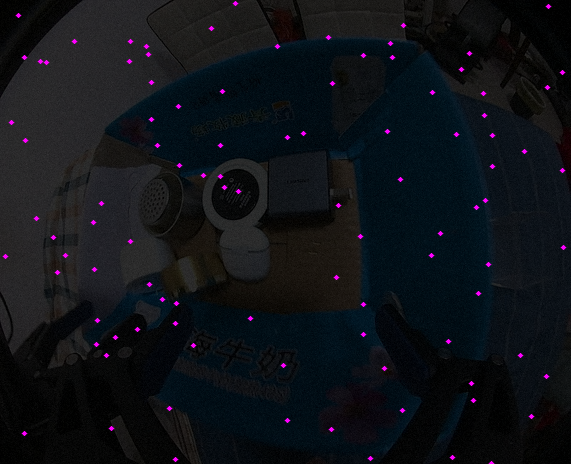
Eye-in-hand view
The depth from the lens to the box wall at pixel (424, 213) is 4.2 in.
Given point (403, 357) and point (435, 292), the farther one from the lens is point (435, 292).
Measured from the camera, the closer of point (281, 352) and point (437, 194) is point (437, 194).
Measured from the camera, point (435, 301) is 3.7 in away.
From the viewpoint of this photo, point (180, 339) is 3.4 in away.
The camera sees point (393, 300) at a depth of 5.3 in.
